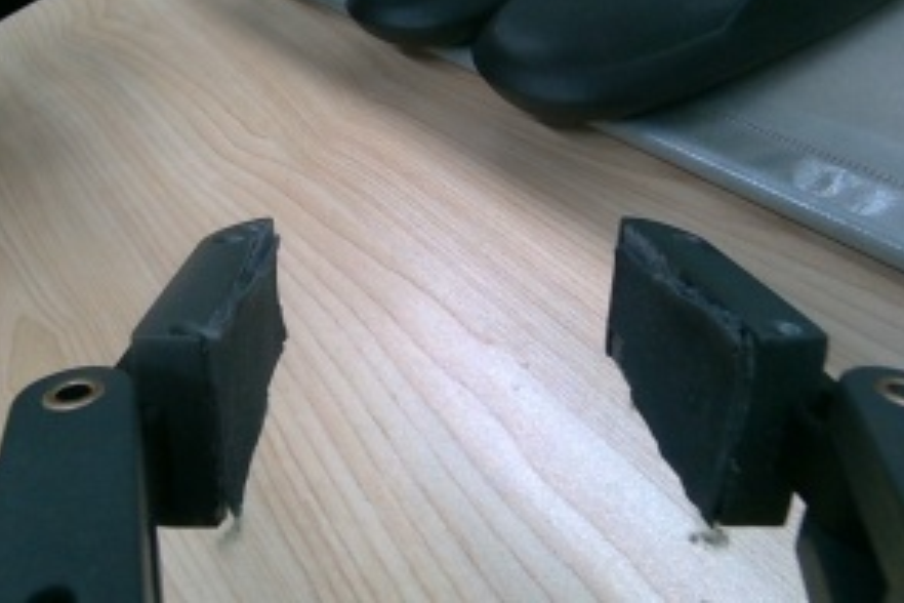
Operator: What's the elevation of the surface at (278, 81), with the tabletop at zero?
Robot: 0.0 centimeters
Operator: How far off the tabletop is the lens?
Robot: 18.2 centimeters
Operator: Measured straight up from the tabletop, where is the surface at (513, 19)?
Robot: 3.7 centimeters
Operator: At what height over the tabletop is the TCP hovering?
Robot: 9.5 centimeters
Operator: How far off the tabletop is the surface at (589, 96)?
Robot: 2.8 centimeters
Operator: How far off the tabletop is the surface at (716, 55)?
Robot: 2.9 centimeters
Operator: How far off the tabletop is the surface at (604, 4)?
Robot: 3.7 centimeters
